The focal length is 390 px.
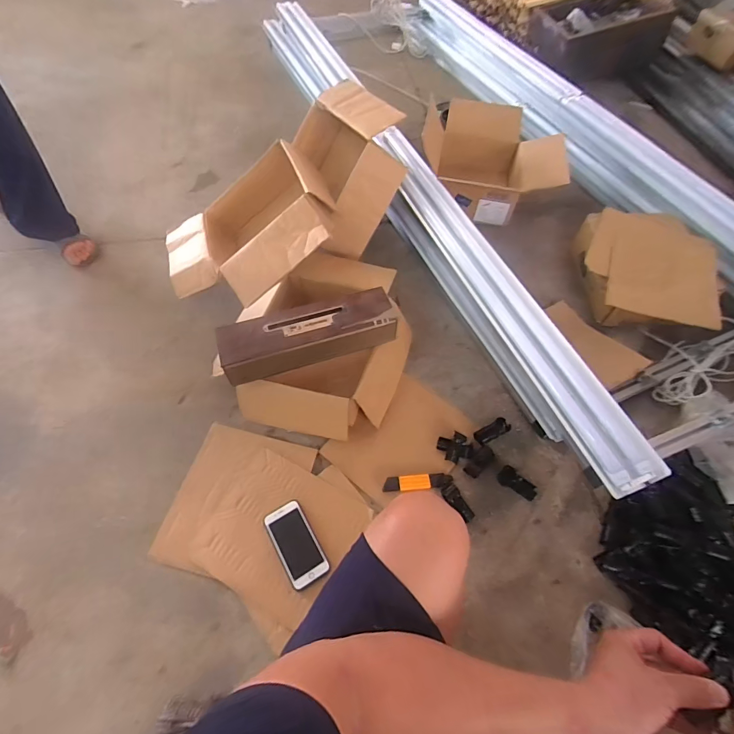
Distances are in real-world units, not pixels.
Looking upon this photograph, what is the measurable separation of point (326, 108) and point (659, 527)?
136.3 cm

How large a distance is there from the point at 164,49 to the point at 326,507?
2487mm

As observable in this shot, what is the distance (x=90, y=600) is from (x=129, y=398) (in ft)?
1.41

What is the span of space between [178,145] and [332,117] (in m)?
0.84

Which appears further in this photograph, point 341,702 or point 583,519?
point 583,519

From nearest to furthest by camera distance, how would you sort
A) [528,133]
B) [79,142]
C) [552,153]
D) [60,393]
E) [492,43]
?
[60,393]
[552,153]
[79,142]
[528,133]
[492,43]

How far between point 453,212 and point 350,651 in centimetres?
99.2

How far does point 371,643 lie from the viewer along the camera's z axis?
1.149 ft

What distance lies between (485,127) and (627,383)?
4.090ft

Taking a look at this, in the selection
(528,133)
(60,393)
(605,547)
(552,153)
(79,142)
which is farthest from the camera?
(528,133)

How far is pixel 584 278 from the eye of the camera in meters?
1.19

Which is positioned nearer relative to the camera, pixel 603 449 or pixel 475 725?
pixel 475 725

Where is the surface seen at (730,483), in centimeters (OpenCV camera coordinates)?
(81.0, 26.0, 87.7)

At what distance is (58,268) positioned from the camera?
44.96 inches

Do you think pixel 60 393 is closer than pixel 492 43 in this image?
Yes

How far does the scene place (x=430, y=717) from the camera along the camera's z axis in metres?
0.34

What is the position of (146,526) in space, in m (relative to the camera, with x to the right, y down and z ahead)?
(-0.443, 0.321, 0.791)

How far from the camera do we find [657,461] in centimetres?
68.7

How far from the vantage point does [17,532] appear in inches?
31.01

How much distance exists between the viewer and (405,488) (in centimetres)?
85.1

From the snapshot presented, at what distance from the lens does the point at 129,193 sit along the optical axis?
1.34 meters

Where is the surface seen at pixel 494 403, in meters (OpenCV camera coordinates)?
(0.306, 0.087, 0.942)

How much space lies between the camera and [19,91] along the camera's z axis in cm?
173.8
